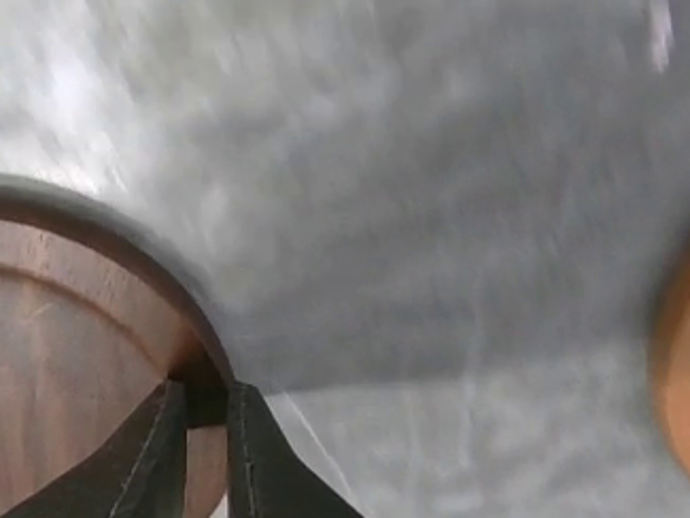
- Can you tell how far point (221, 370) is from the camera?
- Around 5.7 in
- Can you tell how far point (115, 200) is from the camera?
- Around 5.3 in
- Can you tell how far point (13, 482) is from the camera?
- Around 6.1 in
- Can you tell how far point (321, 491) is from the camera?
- Around 3.7 in
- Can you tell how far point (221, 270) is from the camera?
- Around 5.6 in
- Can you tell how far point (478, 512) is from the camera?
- Around 6.8 in
